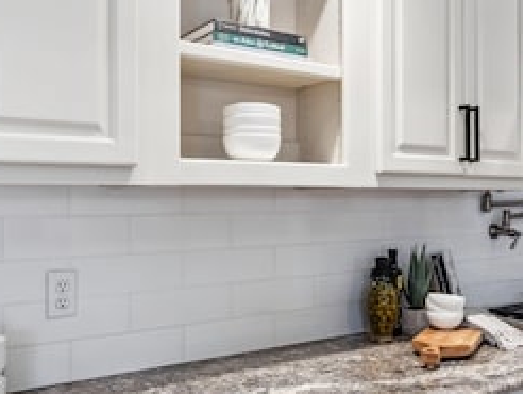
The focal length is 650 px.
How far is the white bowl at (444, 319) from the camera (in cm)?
189.4
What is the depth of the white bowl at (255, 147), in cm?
154.7
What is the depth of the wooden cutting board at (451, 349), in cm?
174.6
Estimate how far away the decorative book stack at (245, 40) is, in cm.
156.5
